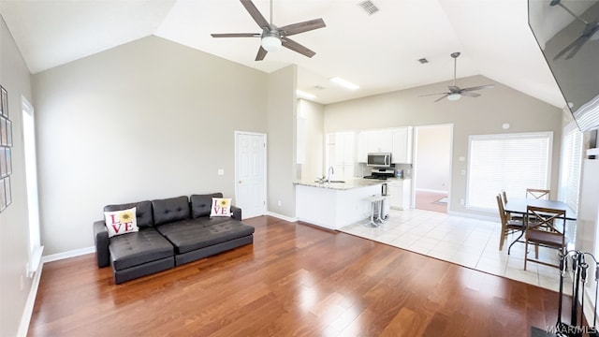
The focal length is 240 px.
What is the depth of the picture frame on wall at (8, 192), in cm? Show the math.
Edges: (6, 177), (8, 205)
Physical size ≈ 23.6 cm
Apparent size = √((8 − 6)² + (205 − 177)²) = 28 px
Distance from the camera = focal length × physical size / apparent size = 240 × 23.6 / 28 = 202.3 cm
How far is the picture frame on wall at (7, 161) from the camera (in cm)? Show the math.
Edges: (6, 147), (8, 175)
Physical size ≈ 23.8 cm
Apparent size = √((8 − 6)² + (175 − 147)²) = 28 px
Distance from the camera = focal length × physical size / apparent size = 240 × 23.8 / 28 = 204.0 cm
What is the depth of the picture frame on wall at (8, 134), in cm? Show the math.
Edges: (7, 118), (8, 146)
Physical size ≈ 24.5 cm
Apparent size = √((8 − 7)² + (146 − 118)²) = 28 px
Distance from the camera = focal length × physical size / apparent size = 240 × 24.5 / 28 = 210.0 cm
